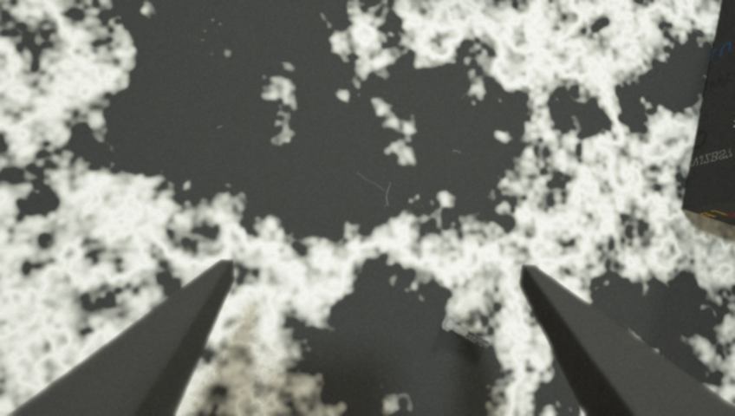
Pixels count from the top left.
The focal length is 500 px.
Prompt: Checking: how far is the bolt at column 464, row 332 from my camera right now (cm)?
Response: It's about 18.4 cm away.

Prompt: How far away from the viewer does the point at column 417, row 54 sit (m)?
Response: It's roughly 0.198 m from the lens.

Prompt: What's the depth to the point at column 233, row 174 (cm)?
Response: Roughly 18.2 cm from the viewpoint.

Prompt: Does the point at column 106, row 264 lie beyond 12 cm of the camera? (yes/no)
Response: Yes.

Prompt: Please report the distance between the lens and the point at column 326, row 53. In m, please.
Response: 0.192 m or so.

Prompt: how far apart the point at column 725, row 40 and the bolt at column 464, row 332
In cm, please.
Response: Close to 16.7 cm.

